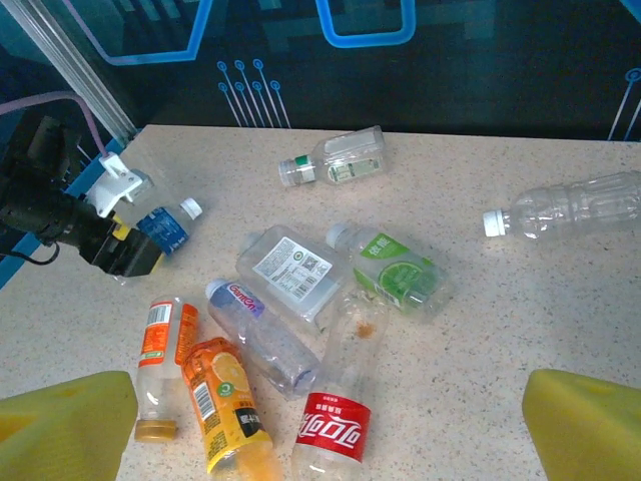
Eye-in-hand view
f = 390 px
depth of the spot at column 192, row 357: 41 centimeters
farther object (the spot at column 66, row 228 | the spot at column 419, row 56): The spot at column 419, row 56
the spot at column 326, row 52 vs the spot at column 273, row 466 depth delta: 21 centimeters
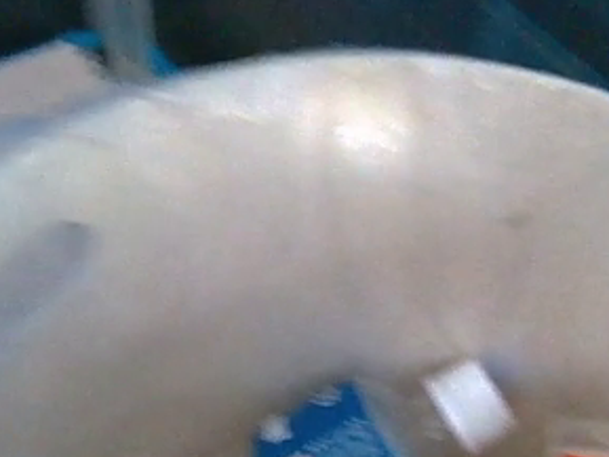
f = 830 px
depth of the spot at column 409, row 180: 25 centimeters
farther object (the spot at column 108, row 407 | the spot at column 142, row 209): The spot at column 108, row 407
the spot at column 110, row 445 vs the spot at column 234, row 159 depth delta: 4 centimeters
